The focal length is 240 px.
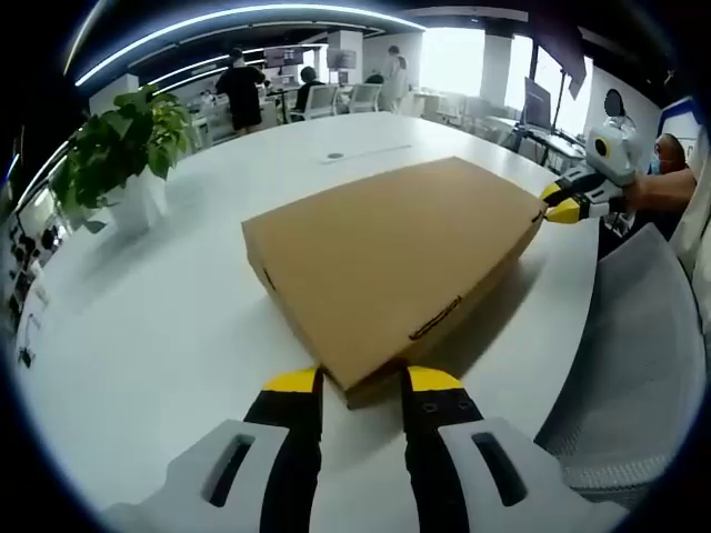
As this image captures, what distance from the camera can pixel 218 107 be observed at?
2.007 metres

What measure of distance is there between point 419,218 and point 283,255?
0.323 ft

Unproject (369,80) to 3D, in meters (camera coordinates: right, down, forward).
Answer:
(0.071, -2.513, 2.482)

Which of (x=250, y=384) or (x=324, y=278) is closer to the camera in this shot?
(x=324, y=278)

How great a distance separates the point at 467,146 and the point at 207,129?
2.897 metres

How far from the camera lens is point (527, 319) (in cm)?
21.3

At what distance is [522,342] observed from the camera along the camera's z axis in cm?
19.4

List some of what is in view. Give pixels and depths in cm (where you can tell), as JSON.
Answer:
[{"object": "grey mesh chair", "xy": [633, 333]}, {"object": "potted plant", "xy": [122, 144]}, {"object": "white table", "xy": [167, 300], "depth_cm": 22.1}, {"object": "closed brown cardboard shoe box", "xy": [389, 255], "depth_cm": 13.8}]

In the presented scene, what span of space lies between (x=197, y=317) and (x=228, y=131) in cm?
308.6

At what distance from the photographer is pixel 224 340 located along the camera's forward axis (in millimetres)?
194

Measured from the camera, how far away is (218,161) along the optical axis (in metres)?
0.578

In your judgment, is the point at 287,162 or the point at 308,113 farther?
the point at 308,113

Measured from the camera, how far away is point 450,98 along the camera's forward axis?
11.945ft

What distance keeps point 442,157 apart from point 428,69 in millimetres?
5394

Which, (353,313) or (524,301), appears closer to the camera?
(353,313)

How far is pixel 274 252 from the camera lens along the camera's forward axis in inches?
5.58

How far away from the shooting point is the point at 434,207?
17.9cm

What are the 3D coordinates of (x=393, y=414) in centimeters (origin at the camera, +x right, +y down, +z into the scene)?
(2.3, 11.7, 15.6)
